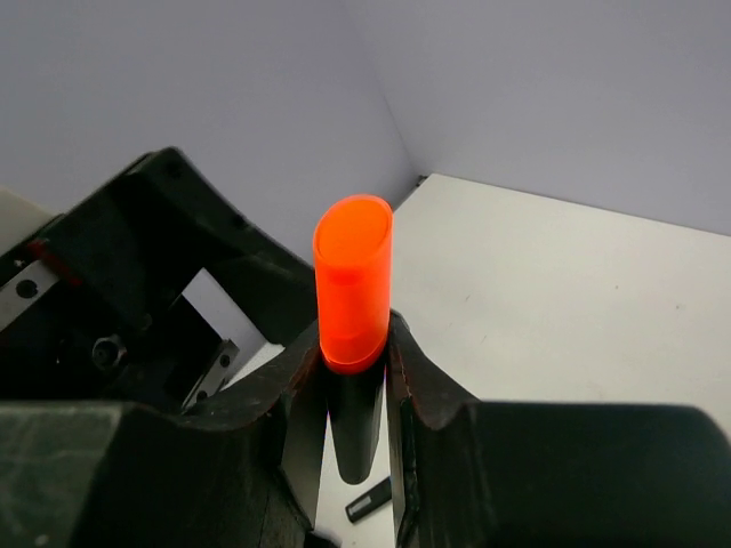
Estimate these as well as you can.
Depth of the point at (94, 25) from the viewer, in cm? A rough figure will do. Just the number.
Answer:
59
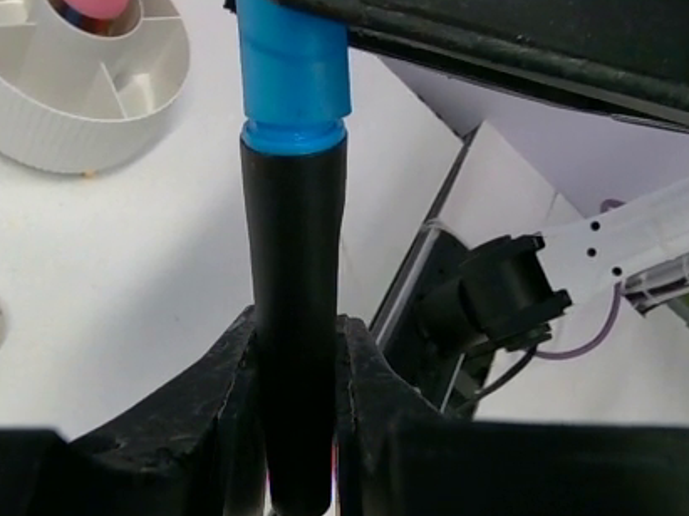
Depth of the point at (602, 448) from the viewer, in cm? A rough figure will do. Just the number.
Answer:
3
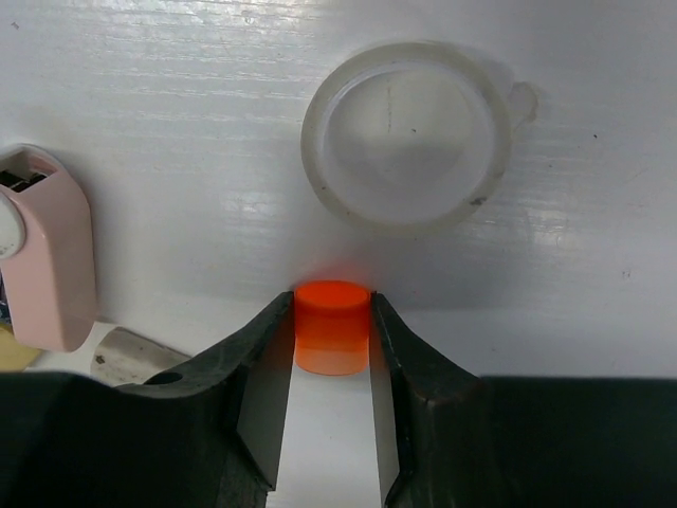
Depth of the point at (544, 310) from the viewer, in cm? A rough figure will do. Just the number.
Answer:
15
